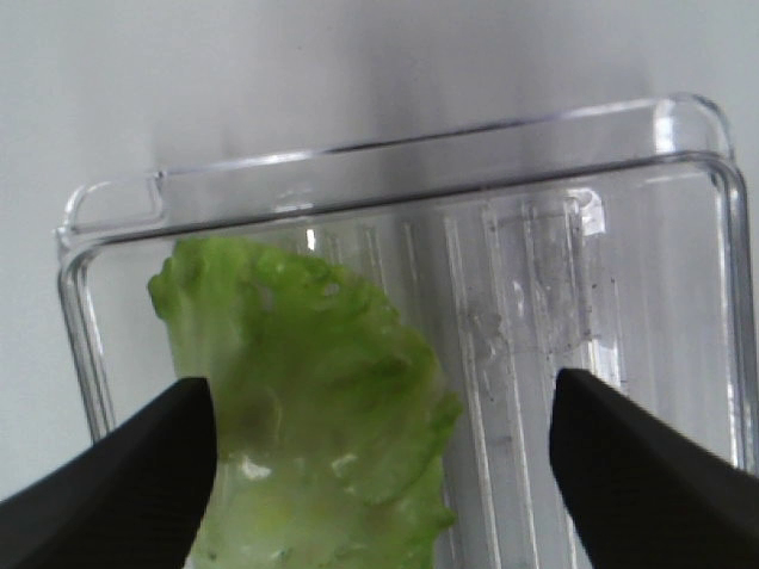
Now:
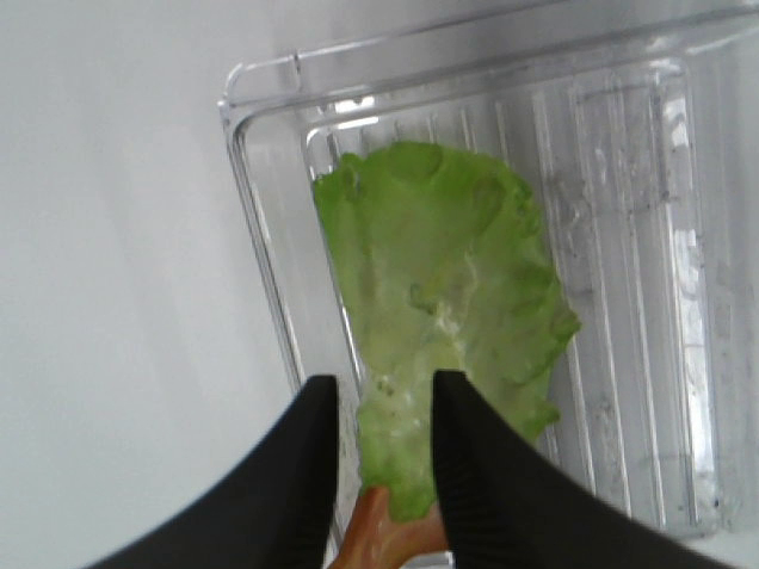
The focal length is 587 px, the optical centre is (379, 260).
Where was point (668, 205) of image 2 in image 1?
[591, 345]
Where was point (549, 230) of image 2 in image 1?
[462, 369]
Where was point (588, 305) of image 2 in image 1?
[507, 456]
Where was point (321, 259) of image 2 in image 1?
hidden
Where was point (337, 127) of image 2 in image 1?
hidden
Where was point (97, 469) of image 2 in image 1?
out of view
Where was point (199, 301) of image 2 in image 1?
[30, 450]
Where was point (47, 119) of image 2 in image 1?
out of view
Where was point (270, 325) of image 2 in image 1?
hidden
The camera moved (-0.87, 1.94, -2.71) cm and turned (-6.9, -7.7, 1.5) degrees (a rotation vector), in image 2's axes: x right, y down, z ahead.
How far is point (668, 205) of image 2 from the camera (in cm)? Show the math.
Match in image 1: (591, 345)
Lens distortion: small
With the camera's turn undone = (591, 345) rotated by (6.9, 7.7, -1.5) degrees = (684, 270)
Shift in y = 270 - 205 = 65 px
Pixels from centre = 270 - 260 = 10 px
Depth = (focal length * move down - pixels from centre * move ahead) / shift = (587 * 1.94 - 10 * (-2.71)) / 65 = (1138.78 - (-27.1)) / 65 = 1165.88 / 65 = 17.9 cm
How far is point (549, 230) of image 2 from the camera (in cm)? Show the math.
Match in image 1: (462, 369)
Lens distortion: small
With the camera's turn undone = (462, 369) rotated by (6.9, 7.7, -1.5) degrees = (545, 296)
Shift in y = 296 - 230 = 66 px
Pixels from centre = 296 - 260 = 36 px
Depth = (focal length * move down - pixels from centre * move ahead) / shift = (587 * 1.94 - 36 * (-2.71)) / 66 = (1138.78 - (-97.56)) / 66 = 1236.34 / 66 = 18.7 cm
